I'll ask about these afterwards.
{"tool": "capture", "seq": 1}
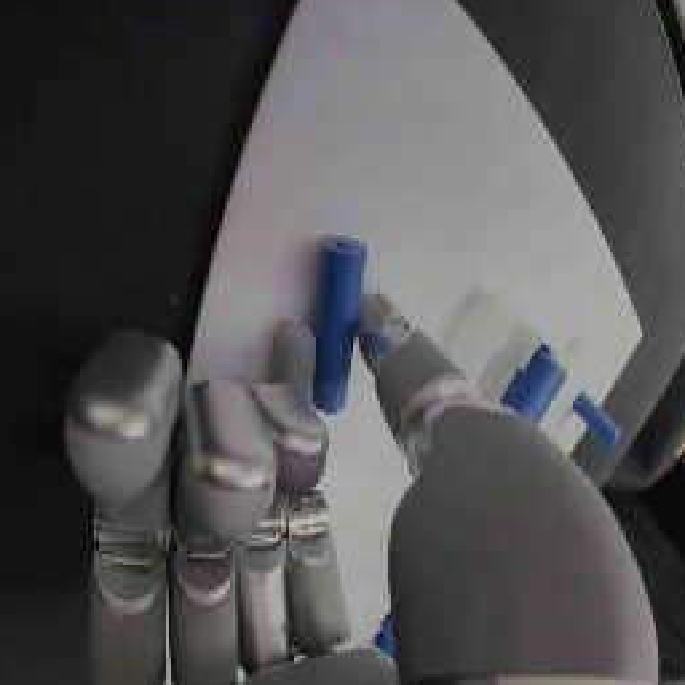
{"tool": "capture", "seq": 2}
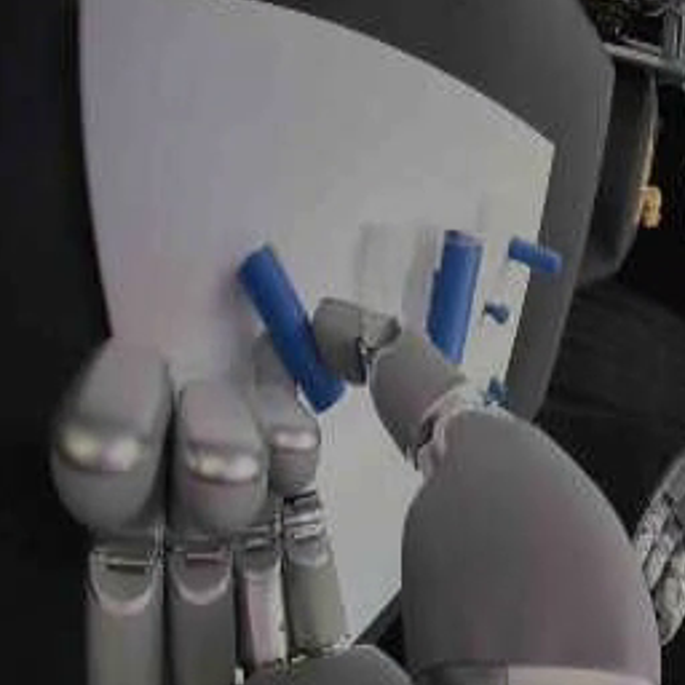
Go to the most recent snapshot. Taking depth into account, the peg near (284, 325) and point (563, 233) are 19.2 inches apart.
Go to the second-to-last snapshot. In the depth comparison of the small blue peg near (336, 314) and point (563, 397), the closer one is the small blue peg near (336, 314).
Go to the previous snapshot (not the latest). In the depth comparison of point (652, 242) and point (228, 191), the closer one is point (228, 191).
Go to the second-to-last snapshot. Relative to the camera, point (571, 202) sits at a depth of 6.4 inches.
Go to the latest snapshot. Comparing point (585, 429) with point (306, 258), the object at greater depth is point (585, 429).
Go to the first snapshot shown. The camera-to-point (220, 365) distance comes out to 4.6 inches.
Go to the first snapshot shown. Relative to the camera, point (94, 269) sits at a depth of 3.5 inches.
